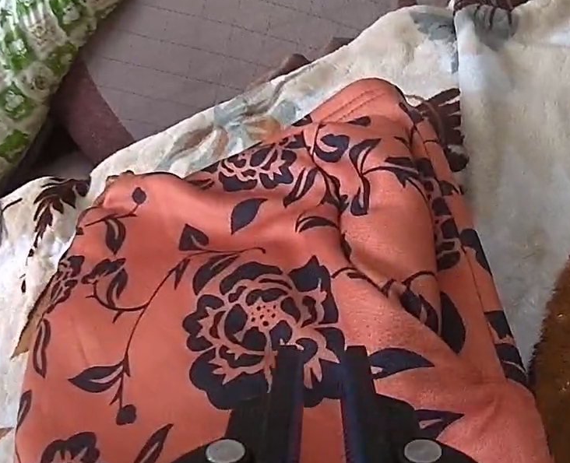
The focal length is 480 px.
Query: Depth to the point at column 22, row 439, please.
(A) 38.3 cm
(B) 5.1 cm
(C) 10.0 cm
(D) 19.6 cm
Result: (D)
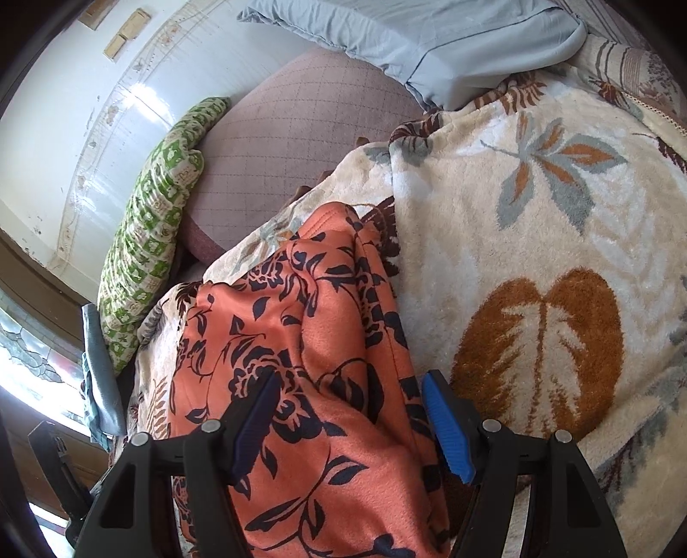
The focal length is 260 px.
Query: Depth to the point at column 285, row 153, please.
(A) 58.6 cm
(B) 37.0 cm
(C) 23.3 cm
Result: (B)
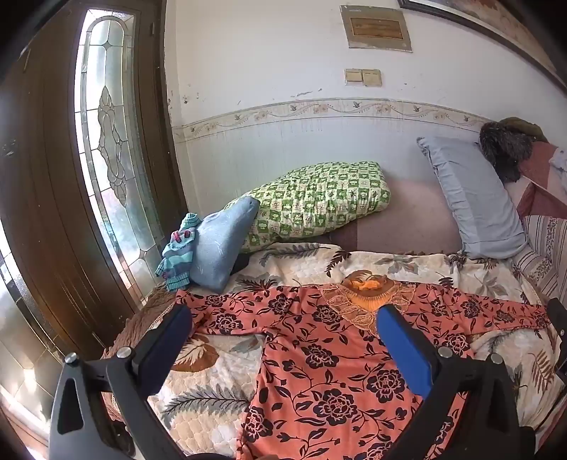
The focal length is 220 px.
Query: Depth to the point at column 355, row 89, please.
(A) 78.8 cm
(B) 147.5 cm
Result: (A)
